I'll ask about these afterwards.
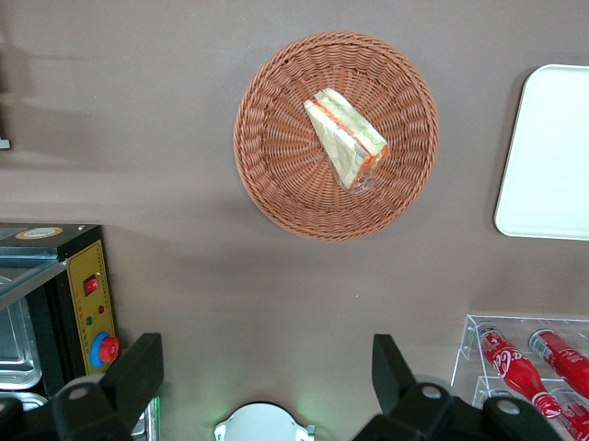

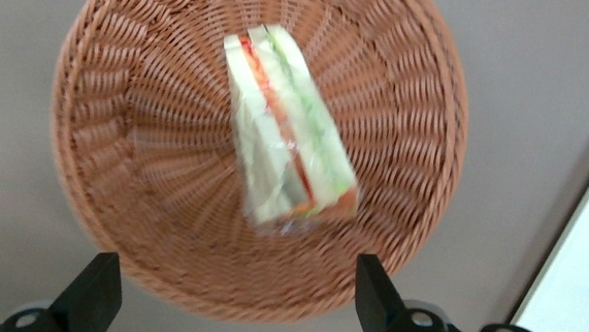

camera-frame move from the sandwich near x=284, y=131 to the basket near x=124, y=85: 4.8 inches to the left, 1.4 inches up and 3.5 inches forward
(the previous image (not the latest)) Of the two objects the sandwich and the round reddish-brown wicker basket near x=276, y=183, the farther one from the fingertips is the round reddish-brown wicker basket.
